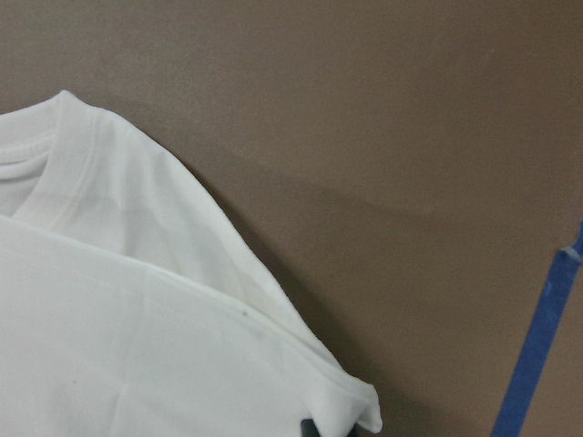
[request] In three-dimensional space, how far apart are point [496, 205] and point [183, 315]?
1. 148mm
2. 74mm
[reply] 1. 148mm
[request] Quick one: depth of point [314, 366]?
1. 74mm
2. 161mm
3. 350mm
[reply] 2. 161mm
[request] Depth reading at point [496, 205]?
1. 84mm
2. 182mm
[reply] 2. 182mm
